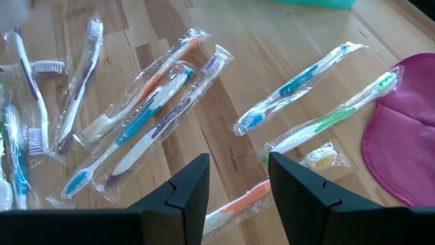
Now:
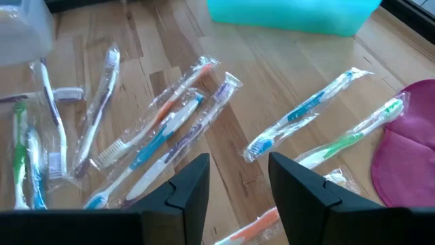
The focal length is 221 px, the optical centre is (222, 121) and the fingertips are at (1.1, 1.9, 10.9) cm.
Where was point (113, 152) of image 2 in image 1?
[97, 127]
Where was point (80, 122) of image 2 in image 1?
[62, 97]
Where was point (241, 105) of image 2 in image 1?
[232, 78]
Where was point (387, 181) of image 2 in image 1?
[376, 154]
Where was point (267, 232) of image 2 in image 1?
[256, 205]
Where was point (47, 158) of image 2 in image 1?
[27, 134]
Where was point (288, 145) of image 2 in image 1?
[279, 119]
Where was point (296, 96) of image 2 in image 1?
[288, 70]
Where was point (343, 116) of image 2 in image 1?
[336, 89]
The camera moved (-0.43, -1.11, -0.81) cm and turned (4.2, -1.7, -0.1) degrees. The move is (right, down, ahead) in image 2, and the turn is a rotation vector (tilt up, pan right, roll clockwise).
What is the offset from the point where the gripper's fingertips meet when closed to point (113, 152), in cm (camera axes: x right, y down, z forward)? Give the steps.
Match in image 1: (97, 127)
Lens distortion: small
With the camera's turn undone = (97, 127) rotated by (-4.2, 1.7, 0.1) degrees = (105, 143)
Disparity in y = 143 − 152 = -9 px, too small to triangulate
Depth ≈ 24.2 cm
Right of the camera = (x − centre x) × depth / focal length = (113 − 222) × 24.2 / 221 = -11.9 cm
Down from the camera = (y − centre y) × depth / focal length = (152 − 121) × 24.2 / 221 = 3.4 cm
Offset = (right, down, depth) − fingertips = (-11.9, 3.4, 24.2) − (1.1, 1.9, 10.9) = (-13.0, 1.5, 13.3) cm
Is that point where the fingertips would close? no
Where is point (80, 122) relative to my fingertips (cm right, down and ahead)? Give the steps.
Match in image 1: (62, 97)
Lens distortion: small
With the camera's turn undone = (62, 97) rotated by (-4.2, 1.7, 0.1) degrees = (73, 113)
Disparity in y = 113 − 122 = -9 px, too small to triangulate
Depth ≈ 27.1 cm
Right of the camera = (x − centre x) × depth / focal length = (80 − 222) × 27.1 / 221 = -17.4 cm
Down from the camera = (y − centre y) × depth / focal length = (122 − 121) × 27.1 / 221 = 0.1 cm
Offset = (right, down, depth) − fingertips = (-17.4, 0.1, 27.1) − (1.1, 1.9, 10.9) = (-18.5, -1.8, 16.2) cm
Is that point where the fingertips would close? no
